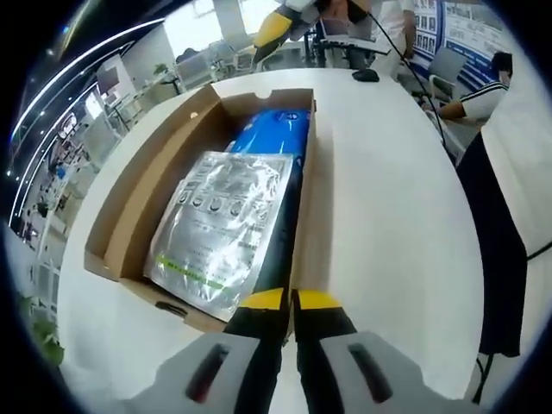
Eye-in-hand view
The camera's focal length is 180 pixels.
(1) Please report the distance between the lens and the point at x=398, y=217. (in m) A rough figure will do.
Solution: Maybe 0.20 metres.
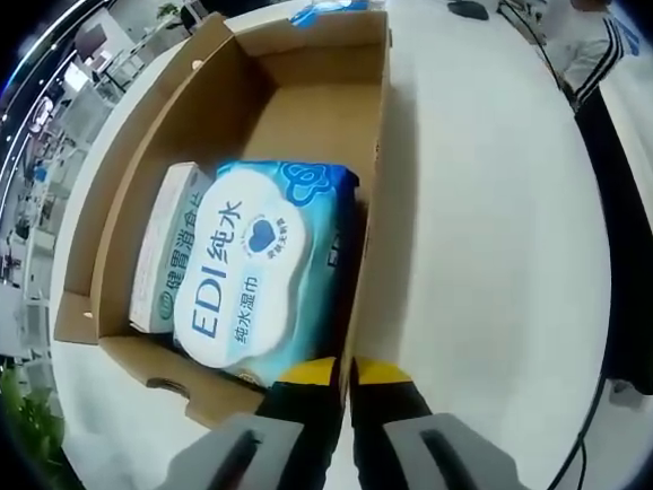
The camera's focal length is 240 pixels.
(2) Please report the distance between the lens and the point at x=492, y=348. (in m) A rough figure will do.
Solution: Maybe 0.13 metres.
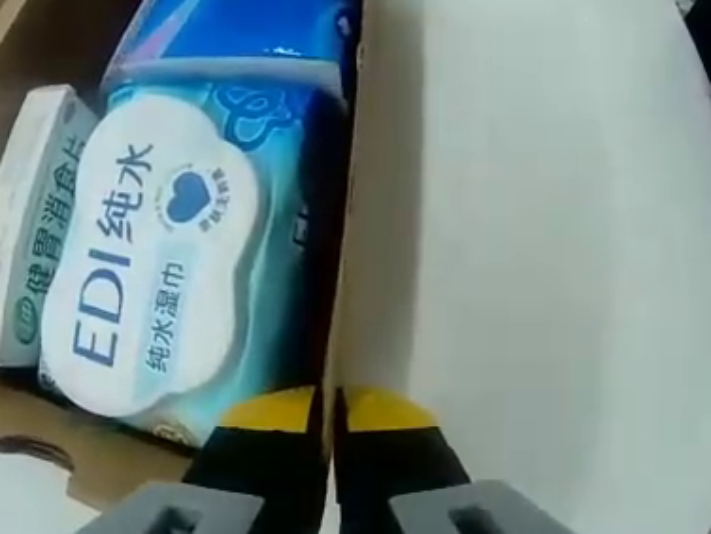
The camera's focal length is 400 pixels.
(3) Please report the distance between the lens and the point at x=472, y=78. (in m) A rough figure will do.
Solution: Maybe 0.19 metres.
